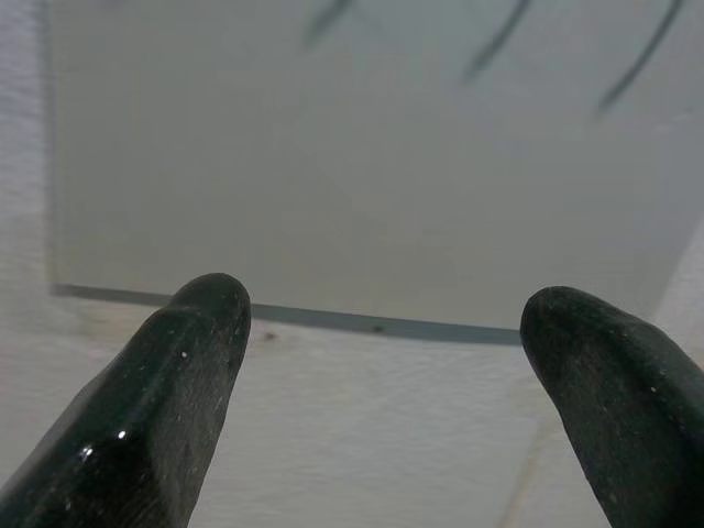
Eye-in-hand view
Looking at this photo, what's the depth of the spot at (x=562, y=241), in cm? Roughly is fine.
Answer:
Depth: 20 centimeters.
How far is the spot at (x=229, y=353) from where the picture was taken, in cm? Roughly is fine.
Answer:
9 centimeters.
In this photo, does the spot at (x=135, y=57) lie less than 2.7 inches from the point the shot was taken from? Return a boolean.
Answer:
False
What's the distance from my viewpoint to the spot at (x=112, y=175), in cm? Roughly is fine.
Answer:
Roughly 16 centimeters.
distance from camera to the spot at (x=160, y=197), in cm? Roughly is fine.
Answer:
It's roughly 16 centimeters from the lens.
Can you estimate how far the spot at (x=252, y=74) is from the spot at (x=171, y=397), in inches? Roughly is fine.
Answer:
The distance is about 5 inches.
